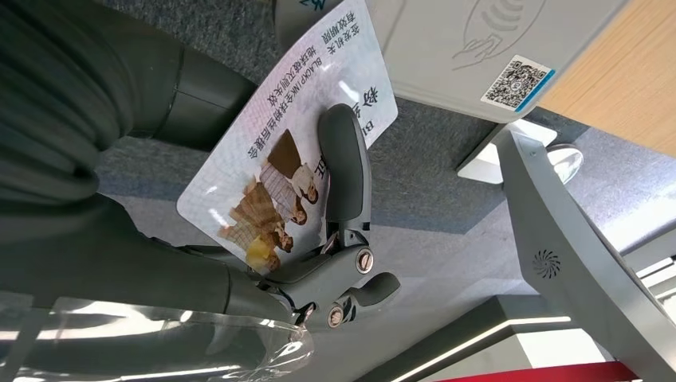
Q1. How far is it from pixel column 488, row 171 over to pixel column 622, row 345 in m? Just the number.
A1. 0.70

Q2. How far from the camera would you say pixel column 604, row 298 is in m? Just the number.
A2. 0.92

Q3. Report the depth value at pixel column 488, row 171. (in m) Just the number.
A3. 1.36

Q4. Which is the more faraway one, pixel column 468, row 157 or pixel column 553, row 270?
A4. pixel column 468, row 157

